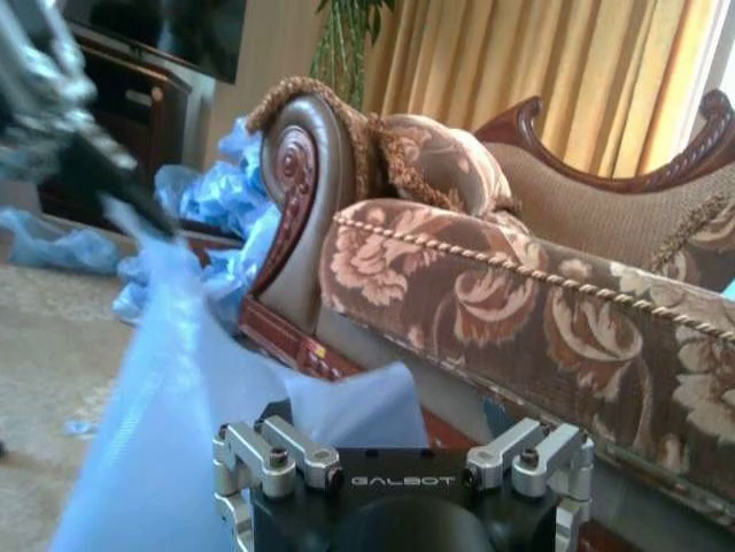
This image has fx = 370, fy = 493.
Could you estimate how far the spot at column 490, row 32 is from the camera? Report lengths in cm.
That's 225.8 cm.
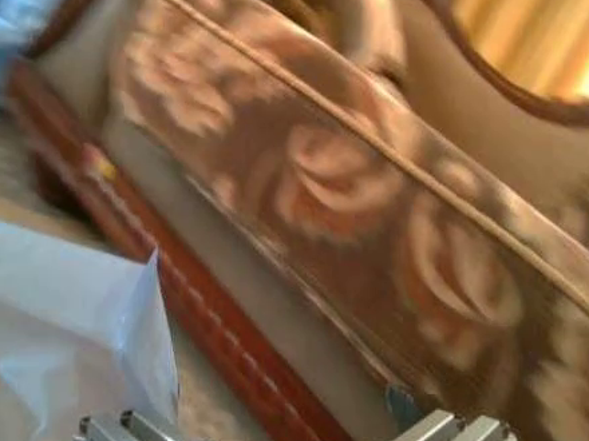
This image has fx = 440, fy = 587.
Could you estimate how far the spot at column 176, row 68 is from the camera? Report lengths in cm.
That's 60.5 cm.
